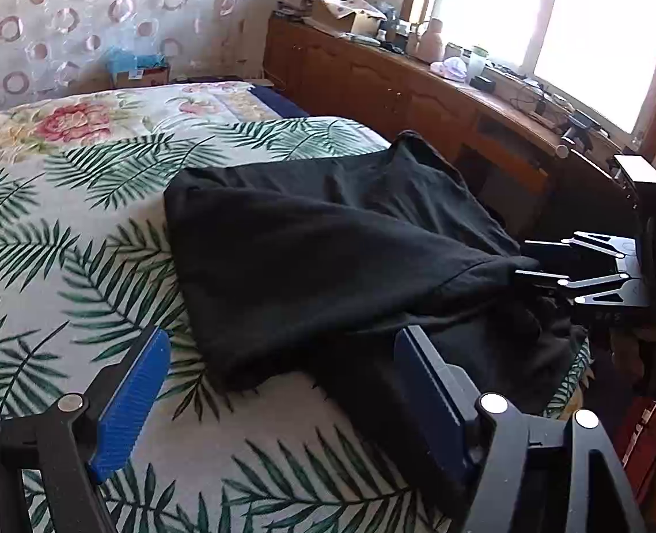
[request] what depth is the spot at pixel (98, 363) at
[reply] 168 mm
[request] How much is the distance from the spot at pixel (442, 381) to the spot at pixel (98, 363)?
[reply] 181 mm
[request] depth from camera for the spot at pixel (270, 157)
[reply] 374 mm
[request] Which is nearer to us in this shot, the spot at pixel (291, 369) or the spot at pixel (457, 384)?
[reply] The spot at pixel (457, 384)
